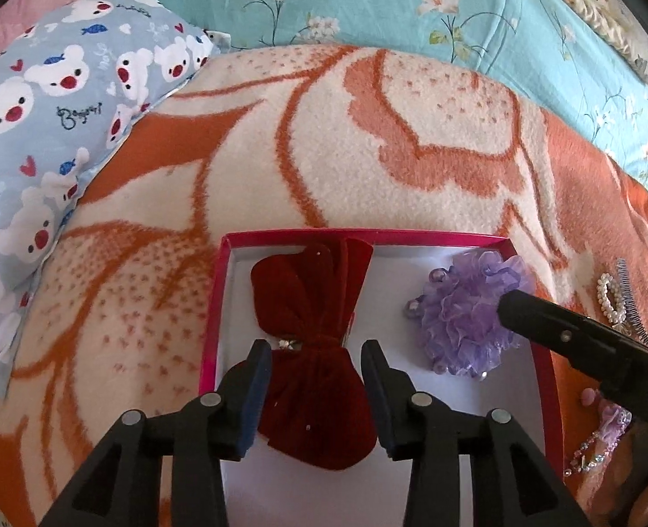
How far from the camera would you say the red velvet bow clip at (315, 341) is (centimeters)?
Somewhere near 14.3 centimeters.
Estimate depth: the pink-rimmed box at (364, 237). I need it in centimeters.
Approximately 17.6 centimeters.
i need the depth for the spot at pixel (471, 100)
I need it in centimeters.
It's roughly 28.6 centimeters from the lens.
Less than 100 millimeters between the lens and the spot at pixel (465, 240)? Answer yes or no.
No.
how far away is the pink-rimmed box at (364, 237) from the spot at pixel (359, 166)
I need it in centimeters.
Approximately 10.0 centimeters.
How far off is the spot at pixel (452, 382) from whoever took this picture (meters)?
It's about 0.147 meters away.
